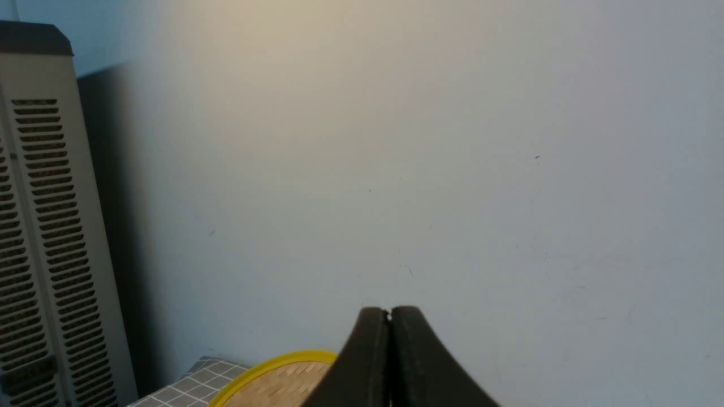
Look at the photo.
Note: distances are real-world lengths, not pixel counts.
Straight-line distance, the point at x=114, y=26 to the point at x=615, y=236: 1.035 m.
A straight line from the point at x=169, y=243 to the point at x=133, y=346 would be 0.416 m long.
In this image, the depth of the point at x=313, y=323 is roughly 0.937 m.
From the lens, the point at x=366, y=322 is about 0.108 m away.
In camera coordinates, the point at x=615, y=236 has a depth of 0.596 m.
The camera sees the point at x=130, y=169 at a depth of 1.173 m.
The picture puts the point at x=169, y=243 at a depth of 1.152 m.
